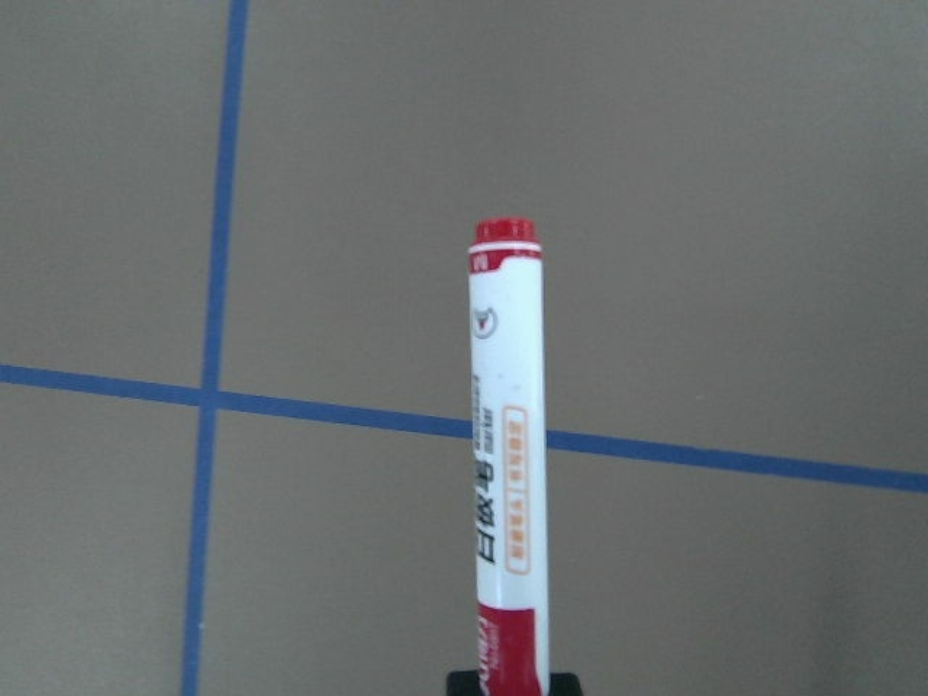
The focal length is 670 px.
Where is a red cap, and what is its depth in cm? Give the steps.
Location: (498, 228)
Endpoints: (476, 230), (534, 230)
Apparent size = 534 − 476 = 58 px
Actual size ≈ 1.1 cm
Depth = focal length × actual size / apparent size = 670 × 1.1 / 58 = 12.7 cm
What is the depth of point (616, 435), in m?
0.359
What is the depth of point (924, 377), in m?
0.347
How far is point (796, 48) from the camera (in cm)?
34.5
